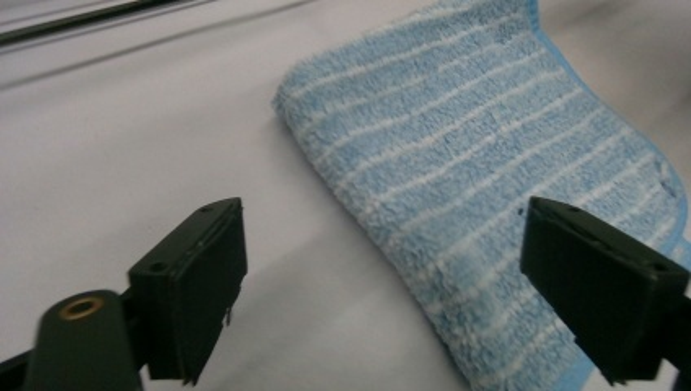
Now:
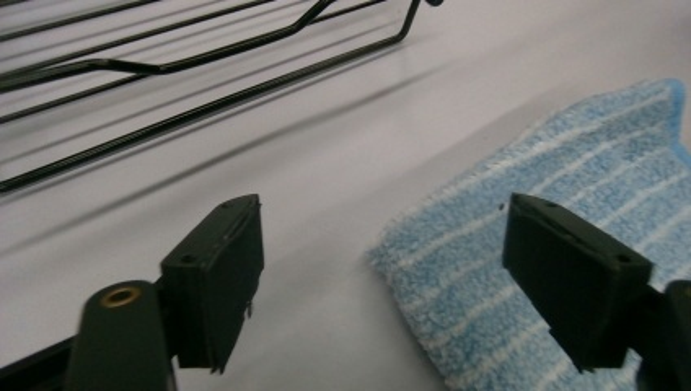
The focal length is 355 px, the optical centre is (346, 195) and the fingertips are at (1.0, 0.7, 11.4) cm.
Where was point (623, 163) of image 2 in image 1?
[495, 43]
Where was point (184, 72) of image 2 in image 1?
out of view
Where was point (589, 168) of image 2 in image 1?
[463, 43]
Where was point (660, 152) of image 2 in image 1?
[525, 35]
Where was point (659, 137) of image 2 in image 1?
[521, 22]
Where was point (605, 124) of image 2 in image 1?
[474, 7]
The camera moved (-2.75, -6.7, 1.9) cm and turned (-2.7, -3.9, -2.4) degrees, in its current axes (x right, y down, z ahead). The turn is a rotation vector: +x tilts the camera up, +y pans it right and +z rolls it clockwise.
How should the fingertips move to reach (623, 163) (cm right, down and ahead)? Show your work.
Match in image 1: (495, 43)
Lens distortion: small
Without the rotation = (495, 43) rotated by (2.7, 3.9, 2.4) degrees = (535, 25)
Disparity in y = 25 - 163 = -138 px
Pixels from centre = 25 - 195 = -170 px
Depth = (focal length · move down - pixels from centre · move ahead) / disparity = (355 · (-6.7) - (-170) · 1.9) / (-138) = (-2378.5 - (-323)) / (-138) = -2055.5 / (-138) = 14.9 cm
Right of the camera ≈ 11.8 cm
Down from the camera ≈ -1.4 cm
Offset = (right, down, depth) - fingertips = (11.8, -1.4, 14.9) - (1.0, 0.7, 11.4) = (10.8, -2.1, 3.5) cm
Between the fingers? no
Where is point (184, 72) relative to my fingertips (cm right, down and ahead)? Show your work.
Match in image 1: out of view, so can't triangulate
Depth ≈ 17.1 cm
Right of the camera = (x - centre x) · depth / focal length = (184 - 346) · 17.1 / 355 = -7.8 cm
Down from the camera = (y - centre y) · depth / focal length = (72 - 195) · 17.1 / 355 = -5.9 cm
Offset = (right, down, depth) - fingertips = (-7.8, -5.9, 17.1) - (1.0, 0.7, 11.4) = (-8.8, -6.6, 5.7) cm
Between the fingers? no
